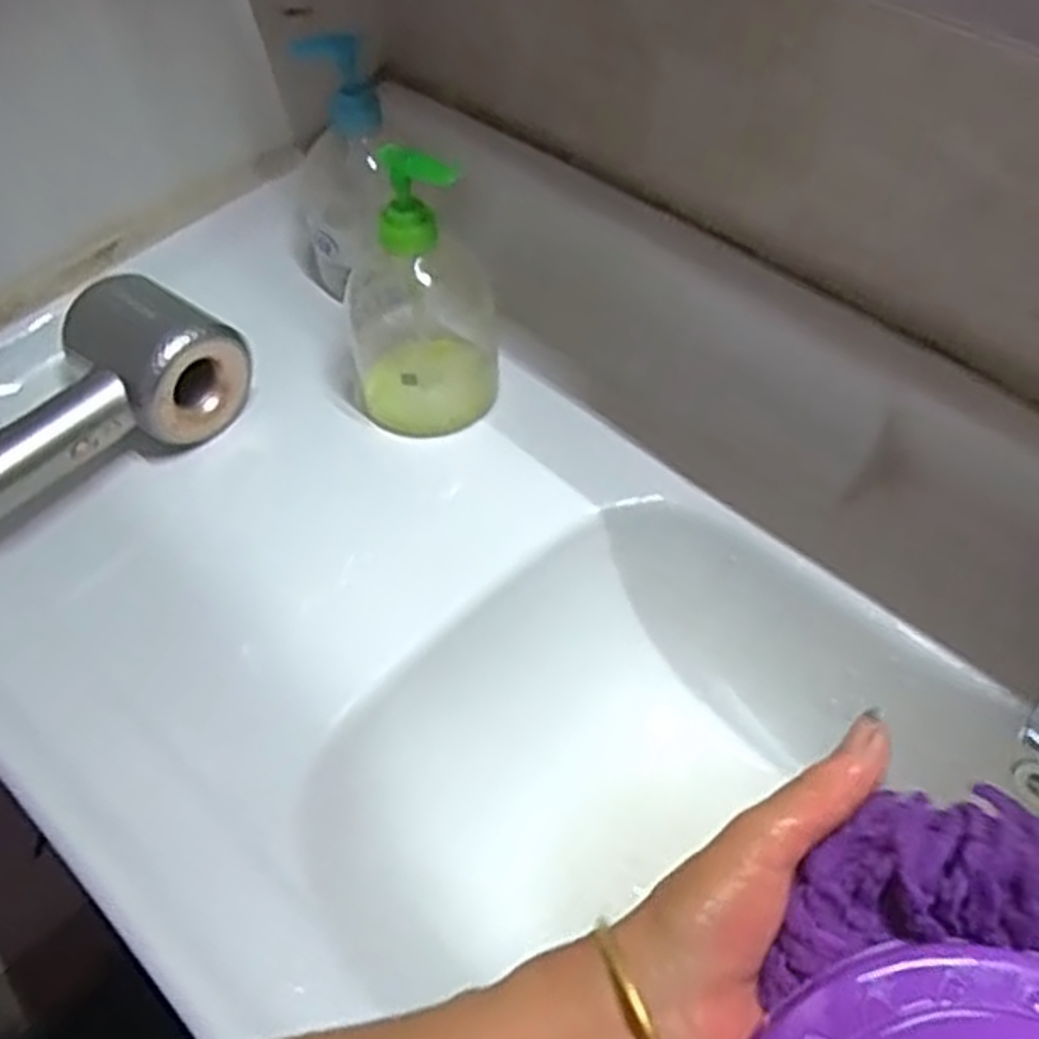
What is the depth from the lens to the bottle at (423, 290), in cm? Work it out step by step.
Edges: (399, 145), (436, 437)
True size parallel to the image plane ≈ 16.5 cm
Apparent size = sqrt((436 - 399)^2 + (437 - 145)^2) = 294 px
Focal length ≈ 1030 px
Depth = focal length * true size / apparent size = 1030 * 16.5 / 294 = 57.8 cm
